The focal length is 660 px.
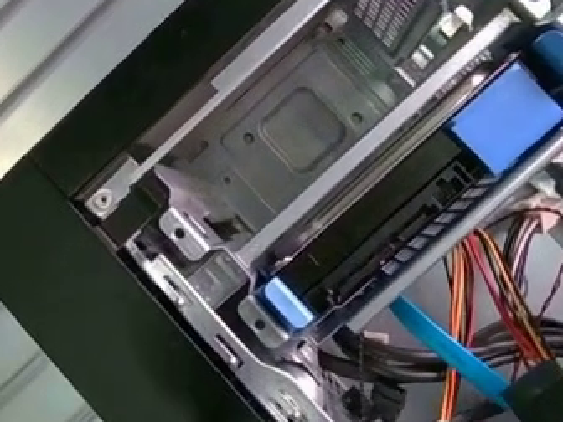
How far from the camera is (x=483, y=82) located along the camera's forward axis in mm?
203

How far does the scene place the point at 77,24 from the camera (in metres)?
0.362

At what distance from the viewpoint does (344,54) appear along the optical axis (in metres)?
0.355

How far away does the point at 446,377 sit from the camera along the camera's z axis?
0.282 m

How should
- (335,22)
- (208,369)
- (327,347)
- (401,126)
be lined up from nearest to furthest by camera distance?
1. (208,369)
2. (401,126)
3. (327,347)
4. (335,22)

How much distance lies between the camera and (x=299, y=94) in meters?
0.356

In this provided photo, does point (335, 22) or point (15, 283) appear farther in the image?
point (335, 22)

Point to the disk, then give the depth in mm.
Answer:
(409,243), 206 mm

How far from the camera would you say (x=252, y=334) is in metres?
0.203

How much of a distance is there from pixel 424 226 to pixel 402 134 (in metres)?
0.029

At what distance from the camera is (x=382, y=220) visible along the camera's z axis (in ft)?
0.668

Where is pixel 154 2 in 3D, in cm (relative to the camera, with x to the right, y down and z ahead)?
(-7.0, -11.6, 36.2)

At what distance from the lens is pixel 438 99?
208 mm

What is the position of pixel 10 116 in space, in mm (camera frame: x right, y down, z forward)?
(-155, -54, 364)

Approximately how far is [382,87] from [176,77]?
18.9 cm

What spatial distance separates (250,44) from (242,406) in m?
0.102

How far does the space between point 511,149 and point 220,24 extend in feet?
0.299

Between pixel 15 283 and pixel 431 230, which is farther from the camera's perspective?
pixel 431 230
